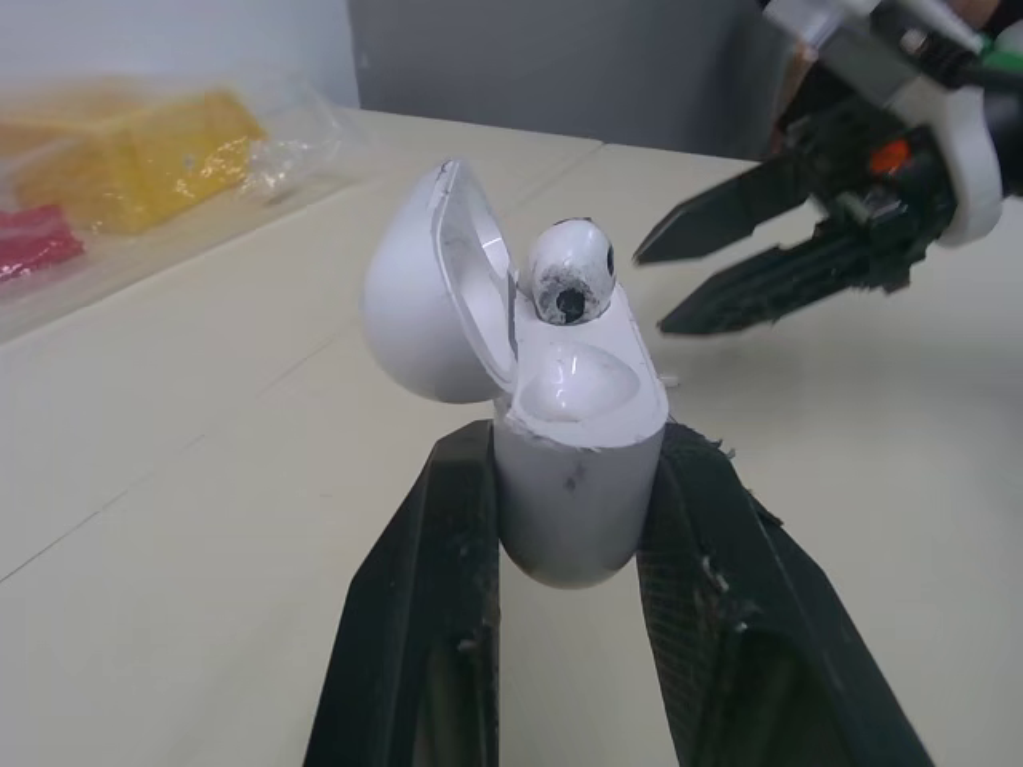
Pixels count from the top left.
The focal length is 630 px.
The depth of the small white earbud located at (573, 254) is 8.1 centimeters.
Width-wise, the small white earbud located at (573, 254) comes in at 1.2 centimeters.
